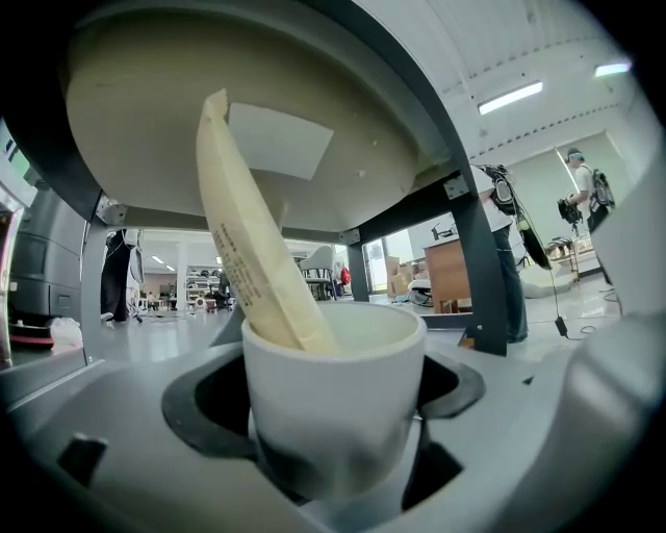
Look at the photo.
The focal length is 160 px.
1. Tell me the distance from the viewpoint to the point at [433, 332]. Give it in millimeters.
276
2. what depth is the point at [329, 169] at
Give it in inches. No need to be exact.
6
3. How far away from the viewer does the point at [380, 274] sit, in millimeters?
4878
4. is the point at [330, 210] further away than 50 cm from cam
No.
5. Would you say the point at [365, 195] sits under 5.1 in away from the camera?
No.
